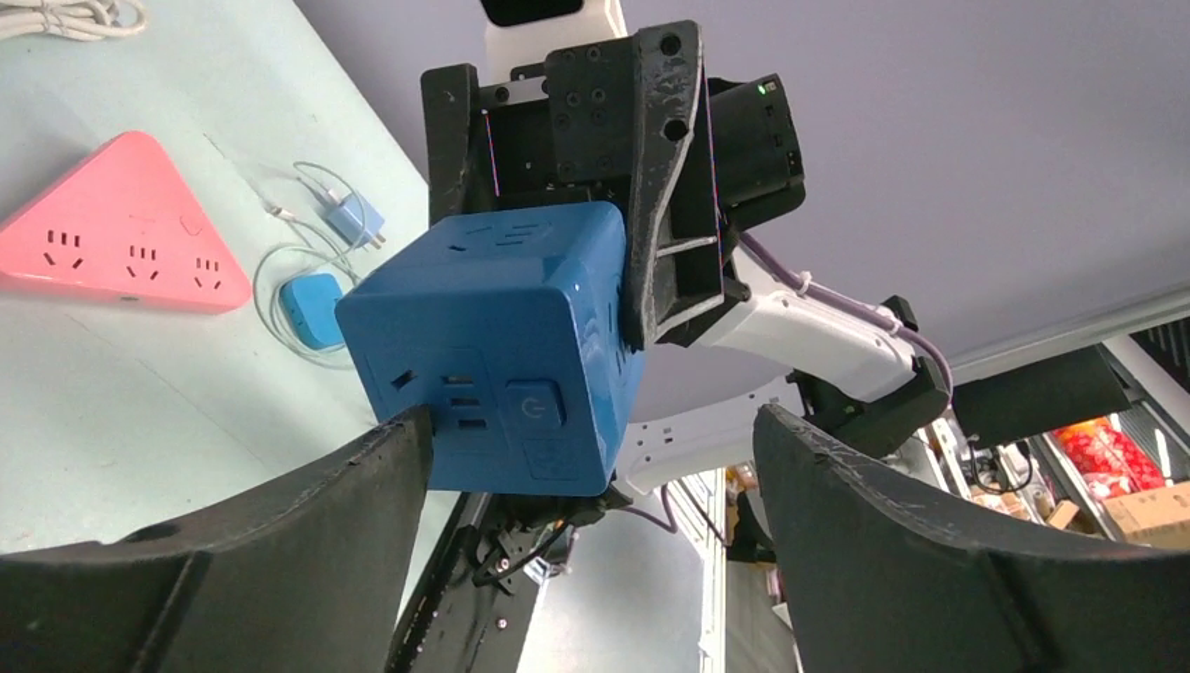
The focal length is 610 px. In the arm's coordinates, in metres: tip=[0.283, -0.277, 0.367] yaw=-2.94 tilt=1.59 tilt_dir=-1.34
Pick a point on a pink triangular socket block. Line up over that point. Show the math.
Pink triangular socket block: at (112, 239)
Where the gripper would land: (592, 414)
Gap right in the image: about -0.079 m
Gap up in the image: about 0.218 m
Image right, in the arm's axes = (cos(yaw), sin(yaw)) = (cos(-2.94), sin(-2.94)) = (-0.980, -0.200)
Image up, in the arm's axes = (-sin(yaw), cos(yaw)) = (0.200, -0.980)
Move = gap right * image right + gap up * image up = -0.079 * (-0.980, -0.200) + 0.218 * (0.200, -0.980) = (0.121, -0.198) m
Goal = tip + move = (0.283, -0.277) + (0.121, -0.198) = (0.404, -0.475) m
Length of the move = sqrt(0.121^2 + (-0.198)^2) = 0.232 m
Lined up already (within 0.02 m)? 0.232 >= 0.02, so no
